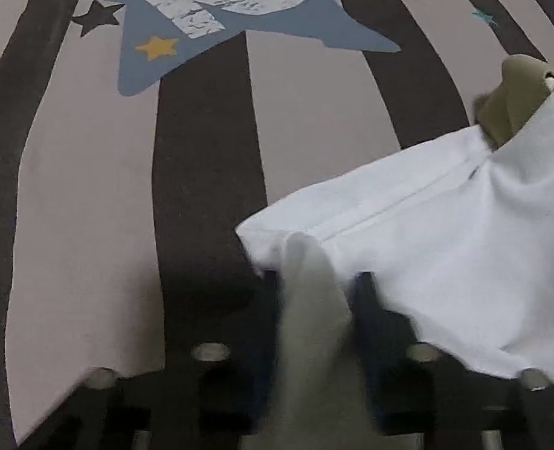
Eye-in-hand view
Question: How far back from the lens is point [41, 211]?
Answer: 108 millimetres

Question: For this image, determine the depth of point [253, 386].
Answer: 74 millimetres

Question: Need depth of point [487, 10] from the camera.
Answer: 184 millimetres

Question: does point [483, 202] exceed 200 millimetres in distance from the camera
Return a boolean.
Answer: false

Question: How much more remote from the camera is point [52, 12] than point [312, 278]?
Answer: 41 millimetres

Question: i need the depth for point [371, 165]
Answer: 125 millimetres

